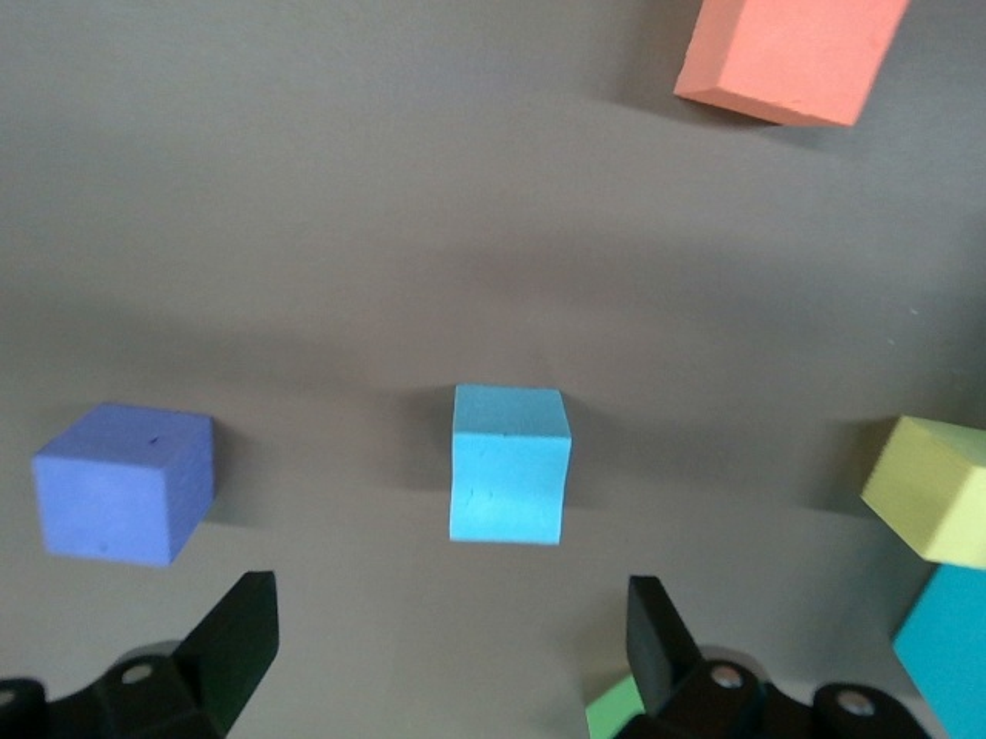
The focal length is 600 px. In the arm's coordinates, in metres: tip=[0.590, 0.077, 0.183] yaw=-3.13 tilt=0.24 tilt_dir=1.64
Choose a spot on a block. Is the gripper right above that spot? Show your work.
Block: at (125, 481)
Spot straight below the gripper: (469, 365)
Error right in the image ≈ -0.168 m
Error up in the image ≈ -0.036 m
Image right, in the arm's axes = (cos(yaw), sin(yaw)) = (cos(-3.13), sin(-3.13)) = (-1.000, -0.012)
Image up, in the arm's axes = (-sin(yaw), cos(yaw)) = (0.012, -1.000)
Move = error right × image right + error up × image up = -0.168 × (-1.000, -0.012) + (-0.036) × (0.012, -1.000) = (0.168, 0.038) m
Goal = tip + move = (0.590, 0.077) + (0.168, 0.038) = (0.758, 0.115) m
Distance to move = √(0.168² + 0.038²) = 0.172 m
Lined up (within 0.02 m)? 0.172 ≥ 0.02, so no
